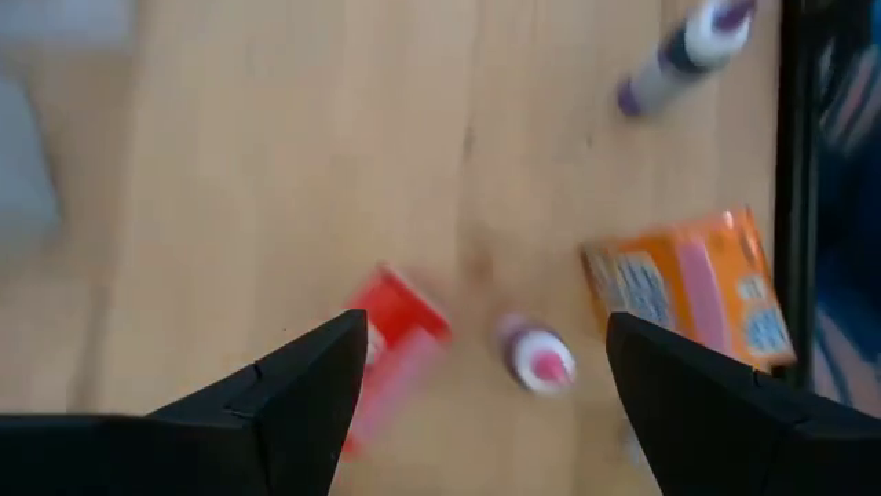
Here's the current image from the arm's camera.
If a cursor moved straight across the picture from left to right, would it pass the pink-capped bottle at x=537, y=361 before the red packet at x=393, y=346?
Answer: no
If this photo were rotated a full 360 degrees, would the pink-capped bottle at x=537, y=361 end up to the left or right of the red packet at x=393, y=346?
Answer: right
